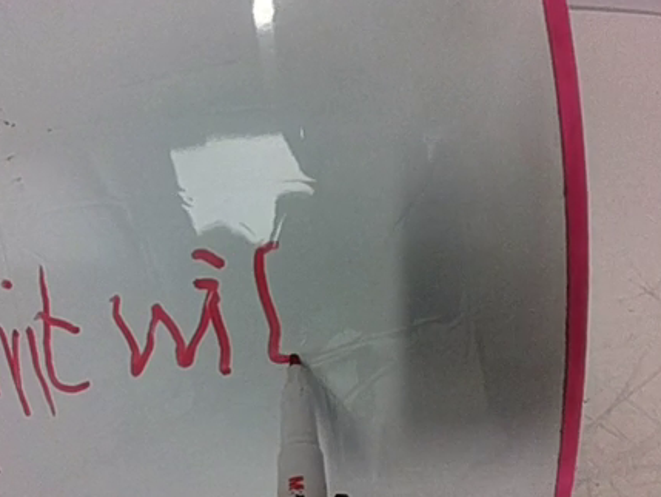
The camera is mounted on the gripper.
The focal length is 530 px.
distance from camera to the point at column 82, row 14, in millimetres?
119 millimetres.
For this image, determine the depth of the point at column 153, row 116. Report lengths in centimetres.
12.7 centimetres.
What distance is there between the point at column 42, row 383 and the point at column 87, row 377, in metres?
0.020 metres.
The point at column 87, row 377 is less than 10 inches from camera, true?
Yes.
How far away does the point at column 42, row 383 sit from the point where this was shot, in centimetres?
15.6 centimetres.
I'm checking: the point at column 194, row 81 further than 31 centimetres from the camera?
No.
